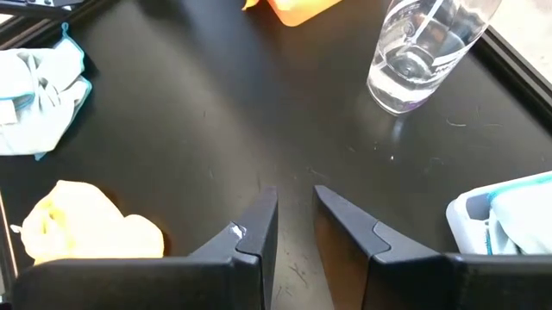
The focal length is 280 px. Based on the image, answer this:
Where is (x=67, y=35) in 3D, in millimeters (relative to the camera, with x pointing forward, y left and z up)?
(499, 372, 210)

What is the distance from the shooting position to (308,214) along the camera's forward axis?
0.357 m

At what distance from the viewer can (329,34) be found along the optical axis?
415mm

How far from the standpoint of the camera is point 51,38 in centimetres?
51.0

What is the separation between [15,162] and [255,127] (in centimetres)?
41.1

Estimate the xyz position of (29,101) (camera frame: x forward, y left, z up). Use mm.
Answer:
(458, 404, 85)

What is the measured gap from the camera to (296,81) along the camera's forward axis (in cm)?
40.6

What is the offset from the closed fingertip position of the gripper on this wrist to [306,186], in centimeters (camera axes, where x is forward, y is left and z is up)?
(25.7, -3.0, -2.5)

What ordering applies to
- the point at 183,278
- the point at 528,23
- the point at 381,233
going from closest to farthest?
the point at 183,278, the point at 381,233, the point at 528,23

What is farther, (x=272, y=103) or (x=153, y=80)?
(x=153, y=80)

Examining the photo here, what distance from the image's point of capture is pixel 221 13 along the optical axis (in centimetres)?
46.2

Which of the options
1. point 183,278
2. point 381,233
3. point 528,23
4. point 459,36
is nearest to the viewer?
point 183,278

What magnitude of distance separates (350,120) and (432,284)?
0.350 m

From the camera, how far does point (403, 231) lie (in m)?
0.333

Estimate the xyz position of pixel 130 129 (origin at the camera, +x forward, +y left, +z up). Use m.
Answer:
(0.436, 0.225, 0.036)

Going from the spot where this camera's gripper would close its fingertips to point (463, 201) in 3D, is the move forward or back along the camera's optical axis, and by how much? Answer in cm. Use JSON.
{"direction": "forward", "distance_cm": 17.2}

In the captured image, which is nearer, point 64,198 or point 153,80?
point 64,198

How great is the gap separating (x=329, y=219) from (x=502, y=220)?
10.86 inches

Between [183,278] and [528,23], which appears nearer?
[183,278]

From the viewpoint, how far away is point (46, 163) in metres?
0.449

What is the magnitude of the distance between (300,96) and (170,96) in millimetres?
204

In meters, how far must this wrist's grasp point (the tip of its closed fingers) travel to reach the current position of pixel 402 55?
0.226

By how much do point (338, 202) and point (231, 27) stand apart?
43.1 cm

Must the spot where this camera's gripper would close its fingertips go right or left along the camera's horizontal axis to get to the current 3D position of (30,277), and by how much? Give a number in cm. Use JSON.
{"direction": "left", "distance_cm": 3.9}

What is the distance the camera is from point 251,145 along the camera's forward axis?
15.48 inches

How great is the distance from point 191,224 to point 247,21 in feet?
1.059

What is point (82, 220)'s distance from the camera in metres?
0.372
